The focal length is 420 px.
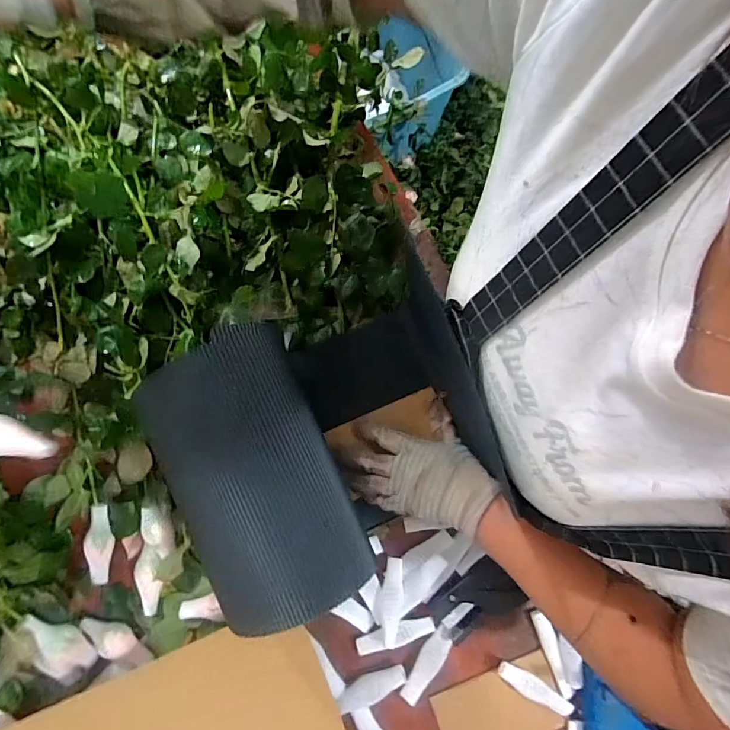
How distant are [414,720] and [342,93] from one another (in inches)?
30.04

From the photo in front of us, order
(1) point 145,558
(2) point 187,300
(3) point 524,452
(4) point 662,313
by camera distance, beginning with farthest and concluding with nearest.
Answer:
(1) point 145,558 > (2) point 187,300 > (3) point 524,452 > (4) point 662,313

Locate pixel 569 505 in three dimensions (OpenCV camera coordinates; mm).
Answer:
(133, 91, 276)

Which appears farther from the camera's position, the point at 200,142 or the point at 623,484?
the point at 200,142

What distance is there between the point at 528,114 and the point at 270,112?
0.403 m

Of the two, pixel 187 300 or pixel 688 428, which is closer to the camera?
pixel 688 428

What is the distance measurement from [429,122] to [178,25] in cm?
102.6

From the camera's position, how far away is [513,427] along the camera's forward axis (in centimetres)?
29.0

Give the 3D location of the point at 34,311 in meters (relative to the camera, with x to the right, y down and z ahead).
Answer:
(-0.383, -0.062, 0.490)

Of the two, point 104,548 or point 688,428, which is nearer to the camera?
point 688,428

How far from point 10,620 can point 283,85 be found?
669mm

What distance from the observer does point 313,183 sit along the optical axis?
507 millimetres

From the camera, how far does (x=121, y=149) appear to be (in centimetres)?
51.3

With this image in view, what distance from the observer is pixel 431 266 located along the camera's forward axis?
1.880ft

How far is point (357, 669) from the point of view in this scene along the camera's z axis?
47.4cm

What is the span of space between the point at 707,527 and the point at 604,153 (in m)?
0.194

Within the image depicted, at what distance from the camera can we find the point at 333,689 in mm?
472

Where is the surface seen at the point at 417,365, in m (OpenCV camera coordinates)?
(0.061, 0.001, 0.490)

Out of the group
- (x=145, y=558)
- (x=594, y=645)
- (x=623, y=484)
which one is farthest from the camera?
(x=145, y=558)

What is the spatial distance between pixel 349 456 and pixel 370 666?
24.2cm

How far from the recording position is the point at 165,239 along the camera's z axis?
0.462 m

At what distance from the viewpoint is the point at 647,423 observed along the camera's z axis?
0.219 m

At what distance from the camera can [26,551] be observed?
0.471 m
